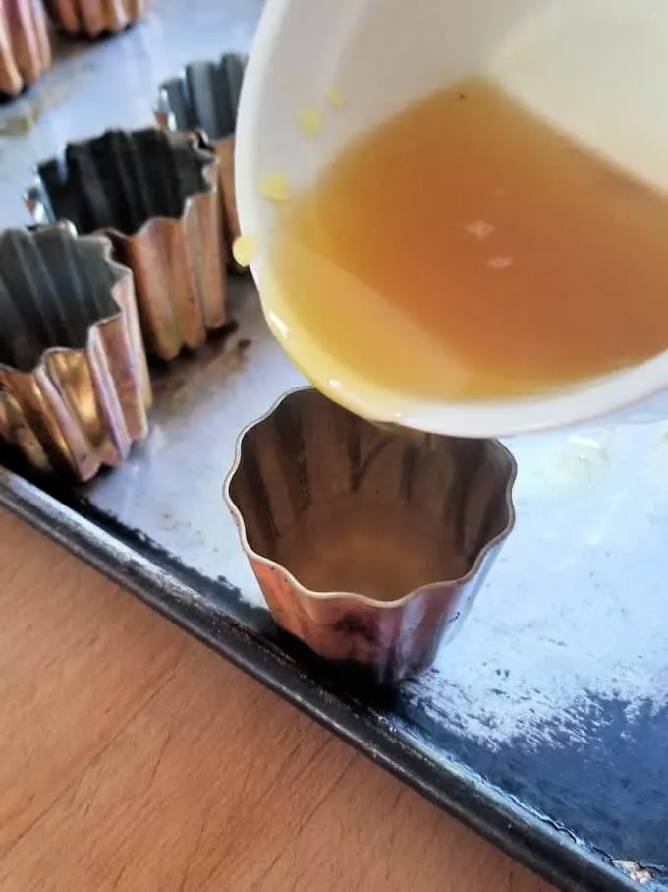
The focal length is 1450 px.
Input: Distance from the spot at [129, 739] to the tarnished copper mold at [368, 529]?
a: 0.118 m
b: 0.064 m
c: 0.034 m
d: 0.218 m
Output: b
Input: Find the depth of the tarnished copper mold at [368, 529].
a: 0.144 m
b: 0.283 m
c: 0.555 m
Output: b
Input: For the spot at [474, 425] and the spot at [445, 29], whose distance to the camera is larger?
a: the spot at [445, 29]
b: the spot at [474, 425]
Output: a
Input: Say the depth of the spot at [642, 285].
a: 0.391 m
b: 0.241 m
Output: b
Input: quick q: the spot at [129, 739] under 0.1 m from the cam?
a: Yes
b: No
Output: b
